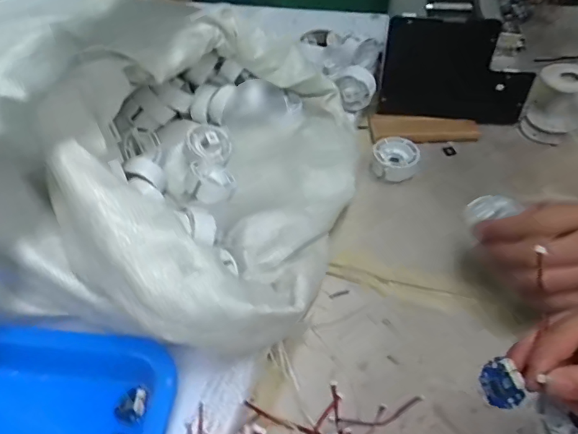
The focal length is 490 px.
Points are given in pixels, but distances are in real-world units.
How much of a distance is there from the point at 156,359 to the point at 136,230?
11.9cm

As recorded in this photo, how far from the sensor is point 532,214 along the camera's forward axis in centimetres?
40.4

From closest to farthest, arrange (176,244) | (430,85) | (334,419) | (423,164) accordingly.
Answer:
(176,244) → (334,419) → (423,164) → (430,85)

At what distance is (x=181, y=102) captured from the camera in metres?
0.605

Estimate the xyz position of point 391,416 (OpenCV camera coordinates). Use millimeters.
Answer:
(86, 168, 414)

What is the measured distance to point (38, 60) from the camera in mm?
494

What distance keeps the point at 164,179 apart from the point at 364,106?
0.933ft

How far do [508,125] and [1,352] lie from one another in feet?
2.075

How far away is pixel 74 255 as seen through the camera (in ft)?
1.231

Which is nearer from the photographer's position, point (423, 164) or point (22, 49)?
point (22, 49)

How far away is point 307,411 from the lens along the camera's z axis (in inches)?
16.46

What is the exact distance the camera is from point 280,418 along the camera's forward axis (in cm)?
42.0

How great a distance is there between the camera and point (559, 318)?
0.293 meters

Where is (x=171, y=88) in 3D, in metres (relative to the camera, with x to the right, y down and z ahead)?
(-0.145, -0.157, 0.590)

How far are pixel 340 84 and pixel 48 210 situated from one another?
41.4 centimetres

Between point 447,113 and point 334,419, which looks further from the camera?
point 447,113

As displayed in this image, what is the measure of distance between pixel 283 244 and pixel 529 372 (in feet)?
0.721

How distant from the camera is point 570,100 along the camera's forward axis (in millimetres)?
599

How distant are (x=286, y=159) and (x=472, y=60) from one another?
0.260m

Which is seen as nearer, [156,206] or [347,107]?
[156,206]

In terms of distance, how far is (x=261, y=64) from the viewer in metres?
0.610

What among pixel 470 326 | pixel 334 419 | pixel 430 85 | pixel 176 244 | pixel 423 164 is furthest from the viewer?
pixel 430 85

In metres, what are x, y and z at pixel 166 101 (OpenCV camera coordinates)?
(-0.152, -0.143, 0.596)
